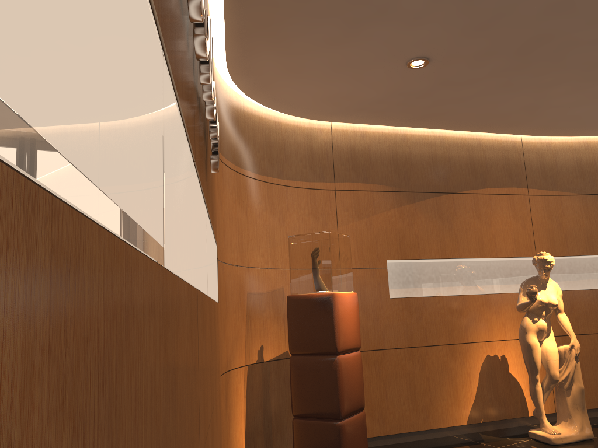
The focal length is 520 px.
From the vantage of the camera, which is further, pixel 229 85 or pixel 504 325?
pixel 504 325

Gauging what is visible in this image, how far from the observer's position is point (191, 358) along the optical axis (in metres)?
1.32

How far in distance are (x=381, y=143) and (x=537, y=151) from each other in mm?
2119

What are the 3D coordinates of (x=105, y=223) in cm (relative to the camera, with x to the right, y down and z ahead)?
(-18, 0, 49)

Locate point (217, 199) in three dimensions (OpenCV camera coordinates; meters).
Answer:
(-0.62, -0.19, 3.94)

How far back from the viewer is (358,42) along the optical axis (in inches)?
151

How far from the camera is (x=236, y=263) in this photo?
4362 millimetres

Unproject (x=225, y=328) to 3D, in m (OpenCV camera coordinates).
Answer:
(-0.56, 0.80, 3.99)

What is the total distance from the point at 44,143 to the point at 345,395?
3.98m

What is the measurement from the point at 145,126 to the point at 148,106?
0.16ft

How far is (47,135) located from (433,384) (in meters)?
5.57

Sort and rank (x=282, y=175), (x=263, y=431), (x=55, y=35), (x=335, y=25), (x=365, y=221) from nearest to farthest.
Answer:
(x=55, y=35) → (x=335, y=25) → (x=263, y=431) → (x=282, y=175) → (x=365, y=221)

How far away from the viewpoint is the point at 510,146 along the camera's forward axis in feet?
20.5

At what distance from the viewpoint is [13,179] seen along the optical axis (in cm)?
27

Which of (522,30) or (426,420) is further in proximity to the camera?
(426,420)

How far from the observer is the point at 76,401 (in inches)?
14.6

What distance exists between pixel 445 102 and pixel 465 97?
0.20 meters

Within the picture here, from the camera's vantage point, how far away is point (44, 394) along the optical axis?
1.01 ft

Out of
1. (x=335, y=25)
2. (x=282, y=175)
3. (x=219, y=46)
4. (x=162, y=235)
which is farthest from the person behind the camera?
(x=282, y=175)

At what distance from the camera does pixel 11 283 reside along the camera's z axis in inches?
10.5

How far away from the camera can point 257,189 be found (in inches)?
191

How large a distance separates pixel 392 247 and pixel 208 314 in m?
3.56

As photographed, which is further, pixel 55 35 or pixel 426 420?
pixel 426 420
